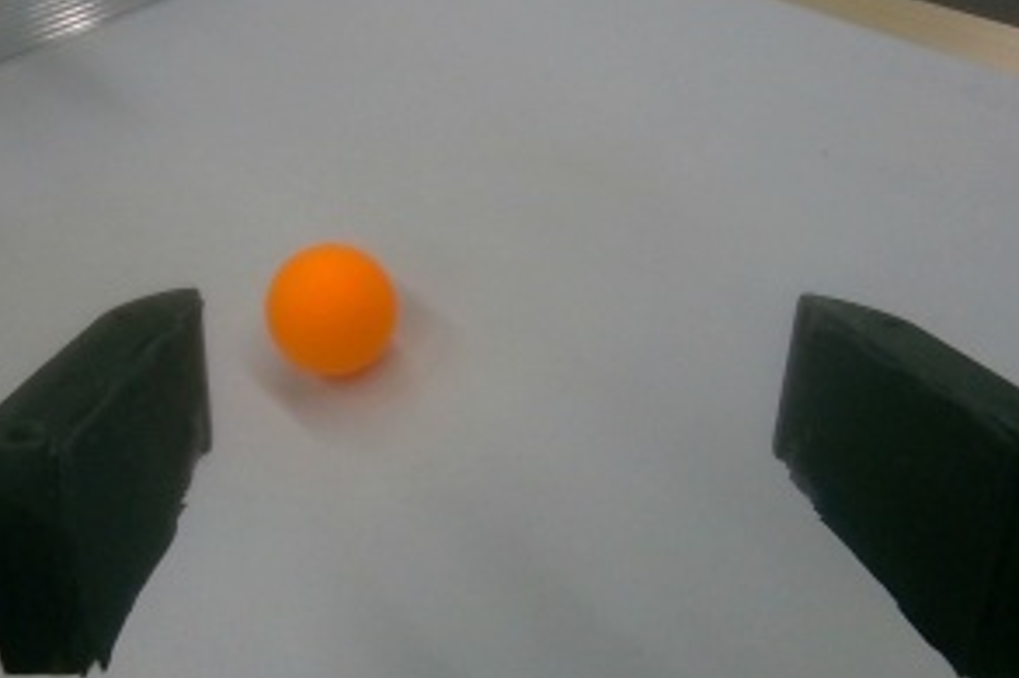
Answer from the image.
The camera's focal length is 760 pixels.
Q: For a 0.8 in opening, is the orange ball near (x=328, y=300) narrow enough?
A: no
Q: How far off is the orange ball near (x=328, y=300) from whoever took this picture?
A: Somewhere near 218 mm.
